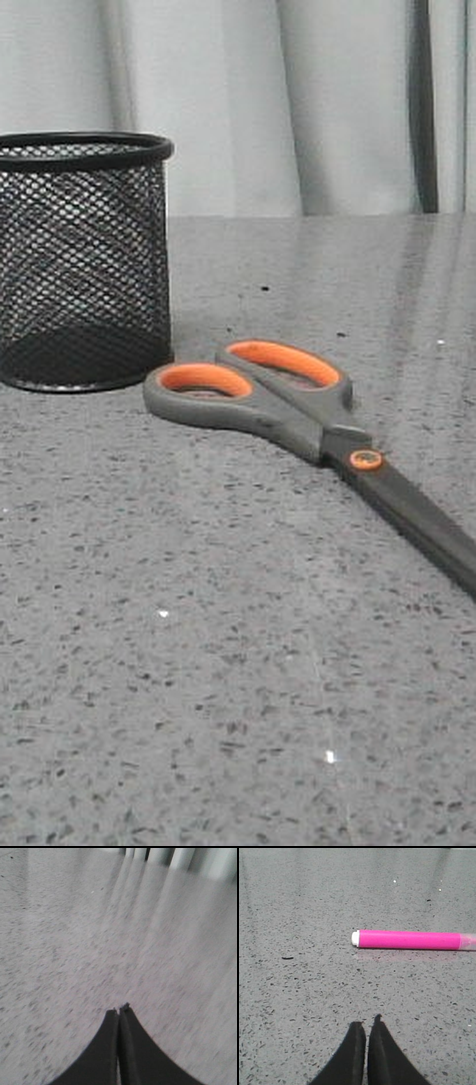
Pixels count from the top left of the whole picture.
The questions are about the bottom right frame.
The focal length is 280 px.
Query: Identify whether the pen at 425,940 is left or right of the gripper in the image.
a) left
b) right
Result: b)
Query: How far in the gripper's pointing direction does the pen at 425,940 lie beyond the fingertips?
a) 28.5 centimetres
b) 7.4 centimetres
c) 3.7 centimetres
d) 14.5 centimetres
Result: d)
